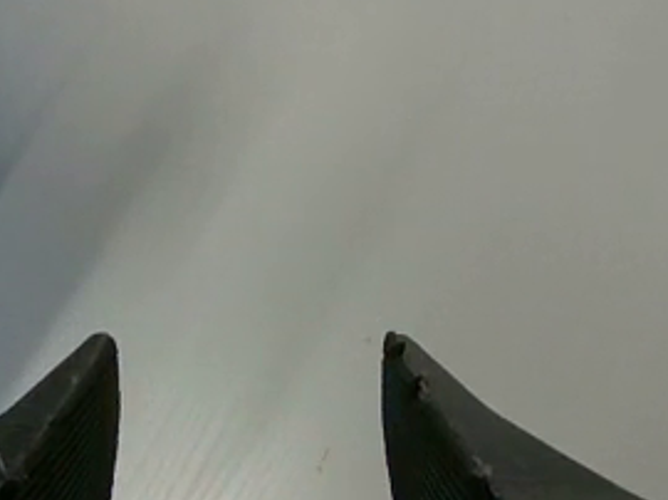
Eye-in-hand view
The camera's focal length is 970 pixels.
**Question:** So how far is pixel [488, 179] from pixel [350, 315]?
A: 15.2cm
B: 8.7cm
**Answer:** B: 8.7cm

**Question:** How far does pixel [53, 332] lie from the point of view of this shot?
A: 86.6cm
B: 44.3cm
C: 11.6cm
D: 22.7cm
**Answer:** B: 44.3cm

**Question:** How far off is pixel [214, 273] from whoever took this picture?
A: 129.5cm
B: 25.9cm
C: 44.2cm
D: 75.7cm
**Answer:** C: 44.2cm

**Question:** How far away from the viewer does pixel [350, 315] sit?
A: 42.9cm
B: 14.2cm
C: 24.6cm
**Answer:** A: 42.9cm

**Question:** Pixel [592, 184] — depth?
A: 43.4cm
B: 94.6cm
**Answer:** A: 43.4cm

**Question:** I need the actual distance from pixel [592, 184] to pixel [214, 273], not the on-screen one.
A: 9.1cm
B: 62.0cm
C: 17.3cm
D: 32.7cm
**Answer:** C: 17.3cm

